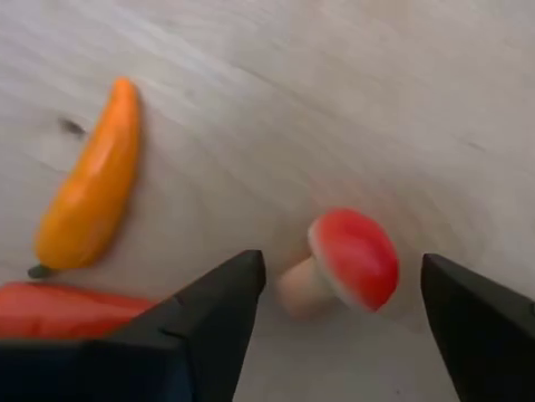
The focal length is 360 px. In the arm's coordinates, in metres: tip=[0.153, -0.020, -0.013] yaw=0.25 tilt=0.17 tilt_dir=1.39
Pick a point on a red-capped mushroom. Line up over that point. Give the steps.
Red-capped mushroom: pixel (350, 269)
Spot straight below the gripper: (343, 265)
Gap right in the picture: about -0.002 m
Gap up in the picture: about 0.007 m
Picture right, in the arm's axes = (cos(yaw), sin(yaw)) = (cos(0.25), sin(0.25)) = (0.969, 0.247)
Picture up, in the arm's axes = (-sin(yaw), cos(yaw)) = (-0.247, 0.969)
Move = gap right * picture right + gap up * picture up = -0.002 * (0.969, 0.247) + 0.007 * (-0.247, 0.969) = (-0.004, 0.006) m
New position = tip + move = (0.153, -0.020) + (-0.004, 0.006) = (0.149, -0.014) m
Length of the move = sqrt((-0.004)^2 + 0.006^2) = 0.007 m
Lined up already (within 0.02 m)? 0.007 < 0.02, so yes
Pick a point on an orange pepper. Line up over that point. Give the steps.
Orange pepper: pixel (83, 217)
Spot straight below the gripper: (343, 265)
Gap right in the picture: about -0.066 m
Gap up in the picture: about 0.020 m
Picture right, in the arm's axes = (cos(yaw), sin(yaw)) = (cos(0.25), sin(0.25)) = (0.969, 0.247)
Picture up, in the arm's axes = (-sin(yaw), cos(yaw)) = (-0.247, 0.969)
Move = gap right * picture right + gap up * picture up = -0.066 * (0.969, 0.247) + 0.020 * (-0.247, 0.969) = (-0.069, 0.003) m
New position = tip + move = (0.153, -0.020) + (-0.069, 0.003) = (0.084, -0.017) m
Length of the move = sqrt((-0.069)^2 + 0.003^2) = 0.069 m
Lined up already (within 0.02 m)? 0.069 >= 0.02, so no
